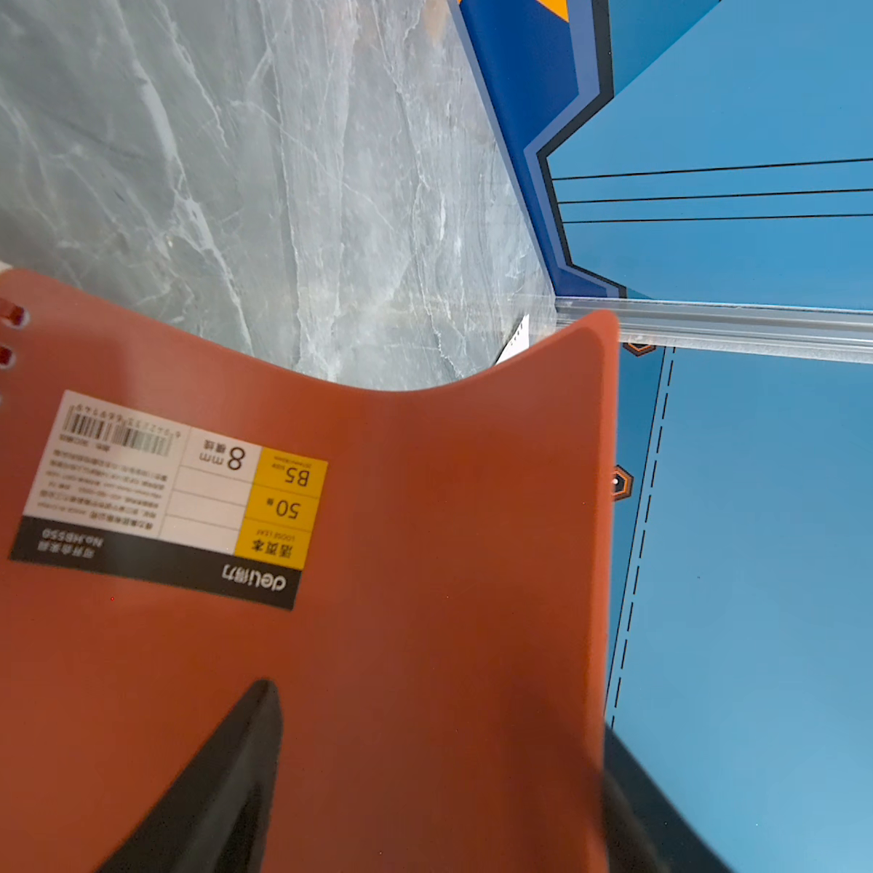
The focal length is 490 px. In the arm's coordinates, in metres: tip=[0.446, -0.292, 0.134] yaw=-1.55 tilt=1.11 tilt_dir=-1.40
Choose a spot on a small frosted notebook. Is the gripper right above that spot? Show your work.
Small frosted notebook: at (170, 522)
Going straight down, the gripper lands at: (179, 602)
Offset right in the image ≈ 0.006 m
Offset up in the image ≈ 0.016 m
Image right, in the arm's axes = (cos(yaw), sin(yaw)) = (cos(-1.55), sin(-1.55)) = (0.021, -1.000)
Image up, in the arm's axes = (-sin(yaw), cos(yaw)) = (1.000, 0.021)
Move = offset right × image right + offset up × image up = 0.006 × (0.021, -1.000) + 0.016 × (1.000, 0.021) = (0.016, -0.006) m
Target = tip + move = (0.446, -0.292) + (0.016, -0.006) = (0.462, -0.298) m
Length of the move = √(0.016² + (-0.006)²) = 0.017 m
Lined up (within 0.02 m)? 0.017 < 0.02, so yes
